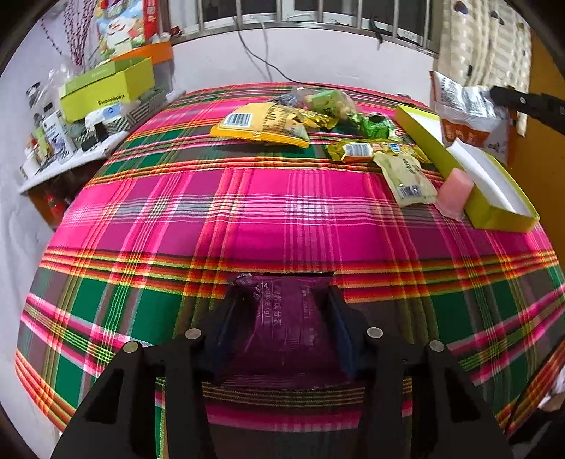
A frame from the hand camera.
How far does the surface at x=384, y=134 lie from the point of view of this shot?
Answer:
around 22.2 cm
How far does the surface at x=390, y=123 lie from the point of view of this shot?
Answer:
around 22.3 cm
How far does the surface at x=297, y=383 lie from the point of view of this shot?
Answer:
around 8.2 cm
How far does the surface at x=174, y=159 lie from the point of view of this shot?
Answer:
around 23.4 cm
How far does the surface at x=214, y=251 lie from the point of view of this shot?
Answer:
around 14.9 cm
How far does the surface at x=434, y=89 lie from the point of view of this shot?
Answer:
around 13.5 cm
